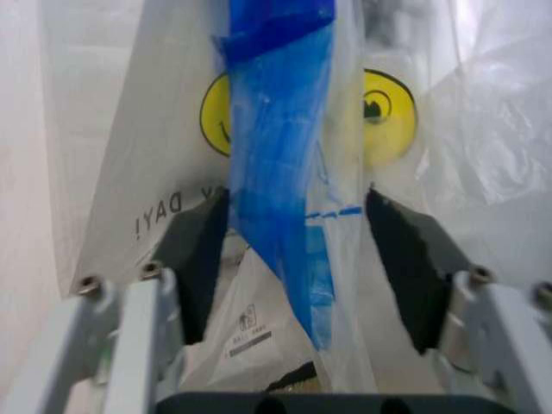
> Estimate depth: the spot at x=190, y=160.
It's 22.7 centimeters away.
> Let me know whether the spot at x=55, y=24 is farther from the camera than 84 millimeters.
Yes.
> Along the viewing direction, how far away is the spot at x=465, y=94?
24.7 centimeters or so.
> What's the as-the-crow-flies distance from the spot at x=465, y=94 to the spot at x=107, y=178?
Straight line: 29.8 centimeters.
